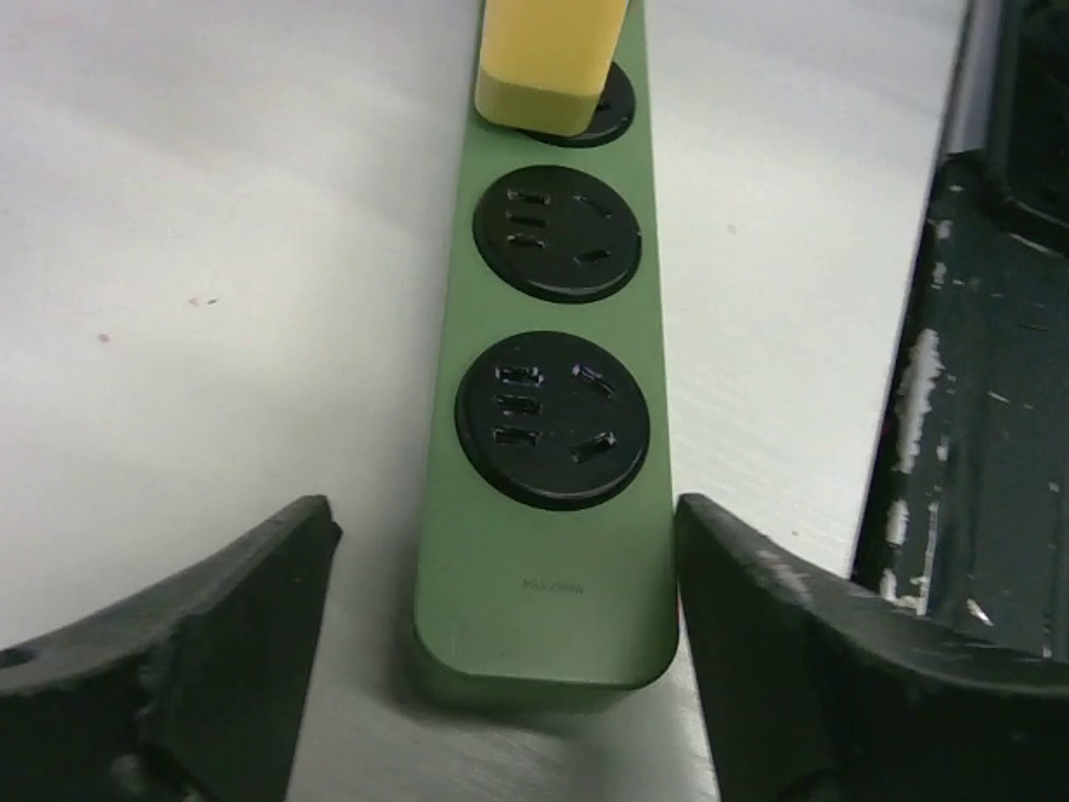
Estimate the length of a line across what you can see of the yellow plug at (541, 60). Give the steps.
Real span ≈ 2.7 cm
Edges: (479, 52), (607, 70)
Span in pixels = √((607 - 479)² + (70 - 52)²) = 129 px
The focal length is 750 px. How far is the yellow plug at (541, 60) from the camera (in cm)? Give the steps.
Depth = focal length · real span / span in pixels = 750 · 2.7 / 129 = 15.7 cm
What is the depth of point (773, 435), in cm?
18.1
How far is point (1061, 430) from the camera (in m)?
0.194
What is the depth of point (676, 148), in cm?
22.3
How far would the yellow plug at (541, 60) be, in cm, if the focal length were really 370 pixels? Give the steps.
Depth = focal length · real span / span in pixels = 370 · 2.7 / 129 = 7.7 cm
